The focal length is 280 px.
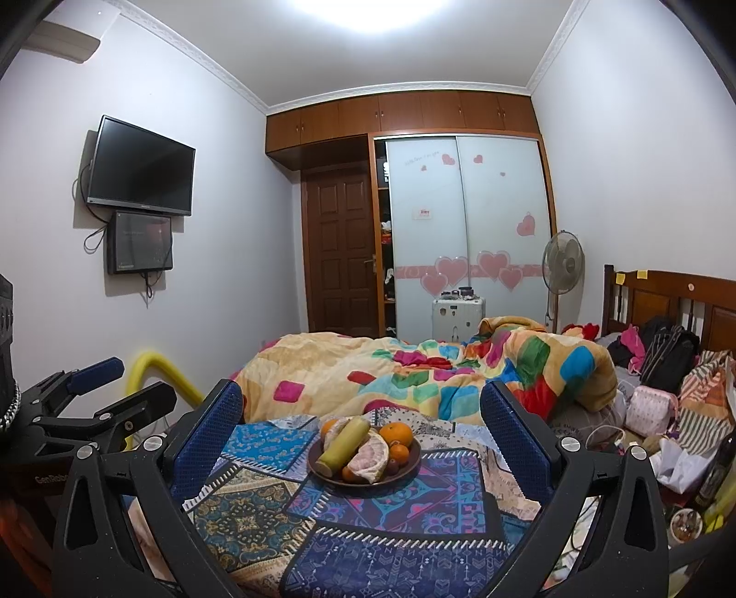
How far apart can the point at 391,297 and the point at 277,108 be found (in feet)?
7.12

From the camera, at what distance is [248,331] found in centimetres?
215.1

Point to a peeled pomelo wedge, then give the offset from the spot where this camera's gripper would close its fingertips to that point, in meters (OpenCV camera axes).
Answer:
(370, 457), offset (0.015, 0.194, 0.256)

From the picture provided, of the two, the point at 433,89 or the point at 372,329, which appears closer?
the point at 433,89

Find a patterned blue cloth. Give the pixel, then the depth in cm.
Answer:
(368, 529), 28.2 cm

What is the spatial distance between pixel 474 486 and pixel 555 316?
206.7 cm

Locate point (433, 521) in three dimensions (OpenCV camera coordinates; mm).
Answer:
(96, 282, 282)

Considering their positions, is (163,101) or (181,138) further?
(181,138)

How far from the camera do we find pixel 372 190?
7.258 ft

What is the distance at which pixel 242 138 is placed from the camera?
1.97 m

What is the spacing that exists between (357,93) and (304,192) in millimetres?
1278

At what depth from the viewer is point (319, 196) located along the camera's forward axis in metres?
2.95

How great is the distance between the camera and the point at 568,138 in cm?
138.5

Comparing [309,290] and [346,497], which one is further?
[309,290]

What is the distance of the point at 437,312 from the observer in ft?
6.32

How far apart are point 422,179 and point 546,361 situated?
1.92 meters

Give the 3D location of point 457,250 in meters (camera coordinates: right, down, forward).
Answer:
(0.784, -0.442, 2.163)

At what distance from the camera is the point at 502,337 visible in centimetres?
97.0

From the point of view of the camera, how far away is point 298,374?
2.998 feet

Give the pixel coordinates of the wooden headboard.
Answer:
[667,299]
